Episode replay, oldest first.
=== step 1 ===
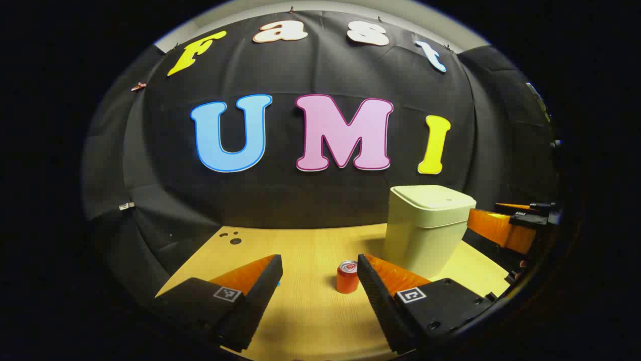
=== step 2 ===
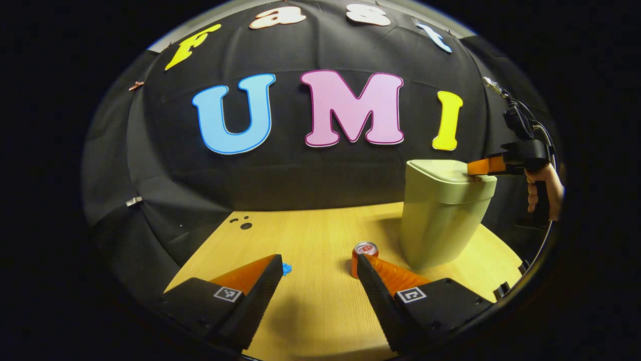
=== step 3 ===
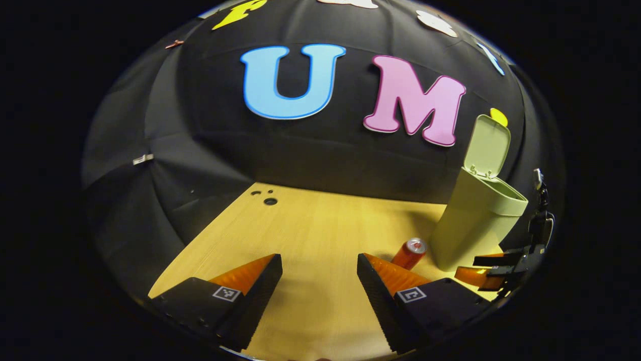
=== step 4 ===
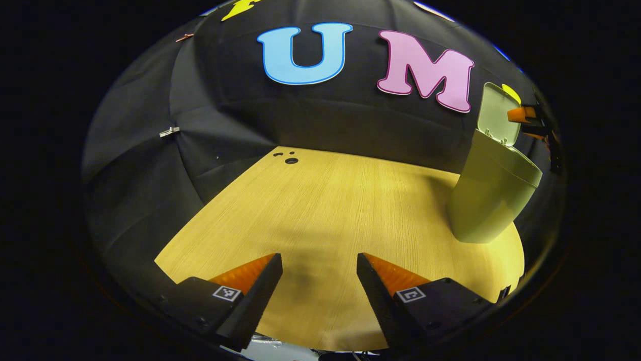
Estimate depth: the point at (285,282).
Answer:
24.6 centimetres.
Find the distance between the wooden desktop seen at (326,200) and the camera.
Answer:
46.1 centimetres.
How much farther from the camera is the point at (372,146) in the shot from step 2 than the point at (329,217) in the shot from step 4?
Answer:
14.6 centimetres.
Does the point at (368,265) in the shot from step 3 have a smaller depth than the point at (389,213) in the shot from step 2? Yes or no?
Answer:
Yes.
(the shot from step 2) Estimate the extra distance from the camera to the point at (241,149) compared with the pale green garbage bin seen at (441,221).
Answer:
28.9 centimetres.
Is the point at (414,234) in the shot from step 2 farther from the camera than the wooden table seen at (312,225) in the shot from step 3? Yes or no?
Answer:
No.
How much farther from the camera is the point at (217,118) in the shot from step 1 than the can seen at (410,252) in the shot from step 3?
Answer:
20.6 centimetres.
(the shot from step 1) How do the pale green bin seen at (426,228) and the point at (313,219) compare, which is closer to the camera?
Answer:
The pale green bin seen at (426,228).
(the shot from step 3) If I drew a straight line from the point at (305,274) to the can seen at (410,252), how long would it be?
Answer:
24.6 centimetres.
